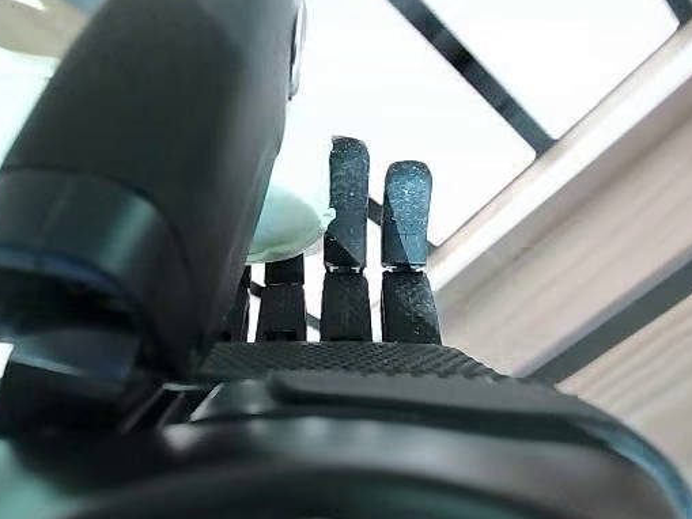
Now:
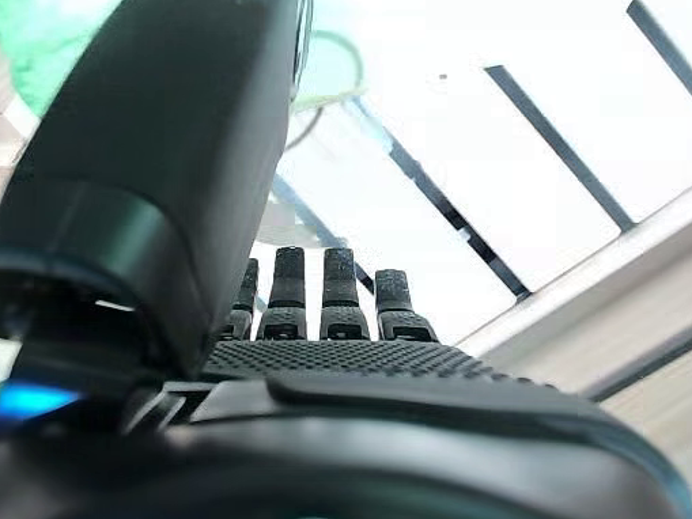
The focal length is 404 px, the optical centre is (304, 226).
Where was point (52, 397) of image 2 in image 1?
moved
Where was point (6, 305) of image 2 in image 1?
on the gripper
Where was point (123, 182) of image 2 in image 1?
on the gripper
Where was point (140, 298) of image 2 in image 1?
on the gripper
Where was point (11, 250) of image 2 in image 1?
on the gripper
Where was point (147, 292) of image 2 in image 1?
on the gripper
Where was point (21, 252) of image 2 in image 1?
on the gripper
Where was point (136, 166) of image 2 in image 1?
on the gripper
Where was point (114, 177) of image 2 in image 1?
on the gripper
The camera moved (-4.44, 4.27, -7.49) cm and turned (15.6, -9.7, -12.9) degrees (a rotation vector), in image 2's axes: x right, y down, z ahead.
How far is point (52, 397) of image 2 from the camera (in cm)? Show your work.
Same point in image 1: it moved, so can't triangulate
Depth by eye ≈ 5.1 cm
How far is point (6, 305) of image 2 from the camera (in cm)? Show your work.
Same point in image 1: it moves with the camera, so can't triangulate
Depth by eye ≈ 5.3 cm
